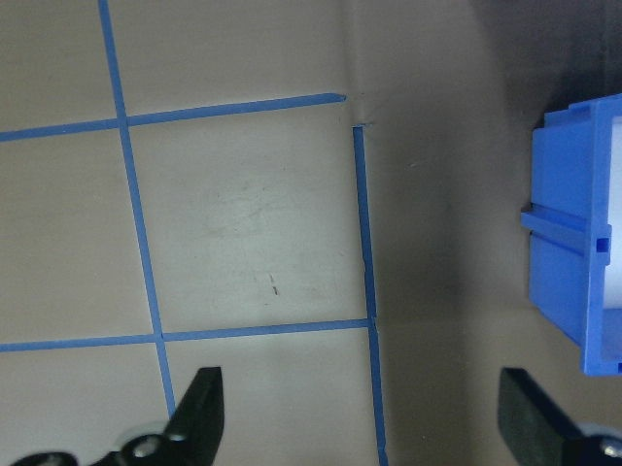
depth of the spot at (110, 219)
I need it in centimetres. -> 48.7 cm
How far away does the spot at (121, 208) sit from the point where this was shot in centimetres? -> 48.4 cm
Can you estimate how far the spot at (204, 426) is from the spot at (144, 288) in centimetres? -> 41.0 cm
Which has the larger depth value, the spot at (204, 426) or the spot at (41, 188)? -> the spot at (41, 188)
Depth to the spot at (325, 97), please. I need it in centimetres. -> 44.8 cm
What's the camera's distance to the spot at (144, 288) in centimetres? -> 50.0 cm
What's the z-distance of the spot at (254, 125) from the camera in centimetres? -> 45.8 cm
